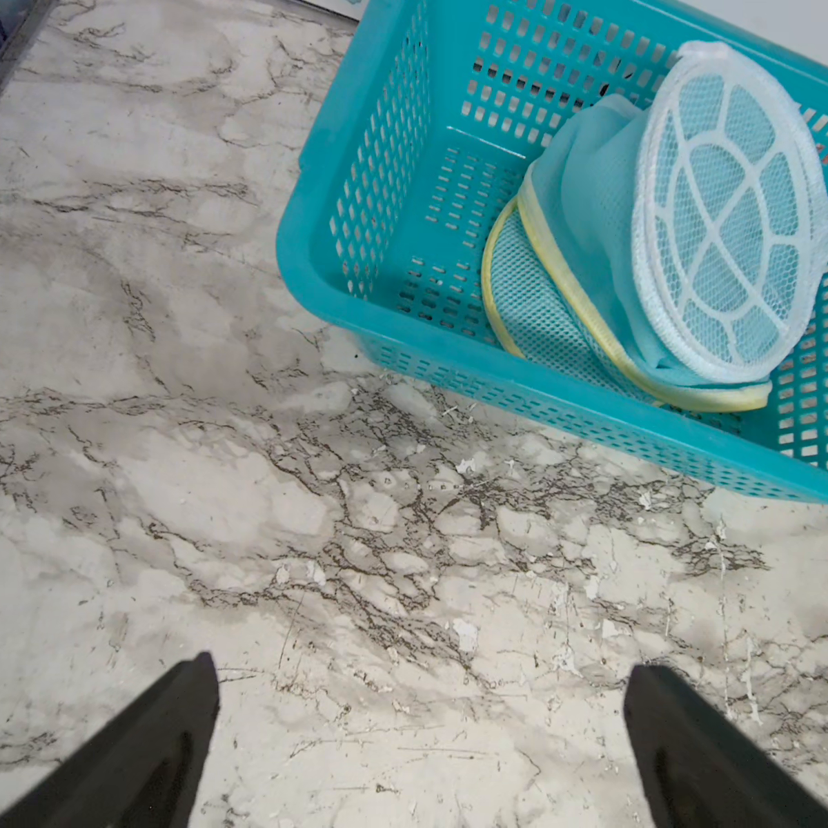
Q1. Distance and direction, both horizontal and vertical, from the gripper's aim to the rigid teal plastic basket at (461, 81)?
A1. right 3.0 cm, up 14.0 cm

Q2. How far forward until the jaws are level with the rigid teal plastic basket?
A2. 32.5 cm

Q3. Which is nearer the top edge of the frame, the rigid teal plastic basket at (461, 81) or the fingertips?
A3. the rigid teal plastic basket at (461, 81)

